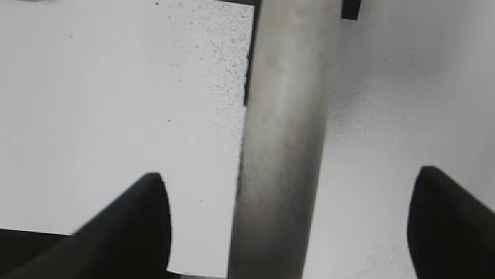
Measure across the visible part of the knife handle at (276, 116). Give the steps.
Actual span ≈ 1.8 cm
Endpoints: (245, 112), (325, 123)
Apparent span = sqrt((325 - 245)^2 + (123 - 112)^2) = 81 px
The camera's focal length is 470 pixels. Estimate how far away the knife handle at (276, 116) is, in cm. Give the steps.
Depth = focal length * actual span / apparent span = 470 * 1.8 / 81 = 10.4 cm
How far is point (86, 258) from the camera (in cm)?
7.9
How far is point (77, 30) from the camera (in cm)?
23.7
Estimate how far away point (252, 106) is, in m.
0.10
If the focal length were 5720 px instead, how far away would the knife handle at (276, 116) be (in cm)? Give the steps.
Depth = focal length * actual span / apparent span = 5720 * 1.8 / 81 = 127.1 cm
